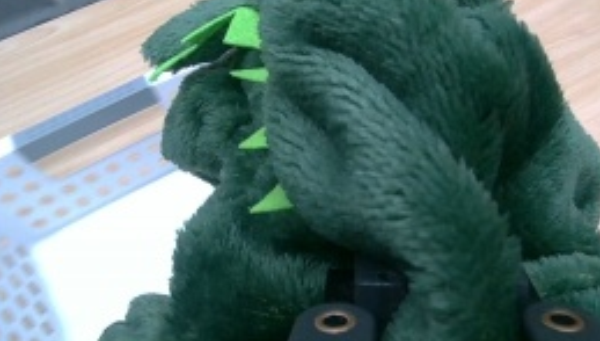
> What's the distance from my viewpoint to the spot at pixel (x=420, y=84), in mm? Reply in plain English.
The spot at pixel (x=420, y=84) sits 70mm from the camera.
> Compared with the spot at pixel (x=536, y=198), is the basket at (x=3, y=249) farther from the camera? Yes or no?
Yes
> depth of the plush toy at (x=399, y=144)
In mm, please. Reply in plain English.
The camera is separated from the plush toy at (x=399, y=144) by 67mm.
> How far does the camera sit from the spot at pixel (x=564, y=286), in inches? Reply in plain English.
From where the picture was taken, the spot at pixel (x=564, y=286) is about 3.3in away.
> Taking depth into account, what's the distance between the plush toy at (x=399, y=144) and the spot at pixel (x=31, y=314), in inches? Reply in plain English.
The distance of the plush toy at (x=399, y=144) from the spot at pixel (x=31, y=314) is about 11.4in.
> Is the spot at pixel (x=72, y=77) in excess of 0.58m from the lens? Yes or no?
No
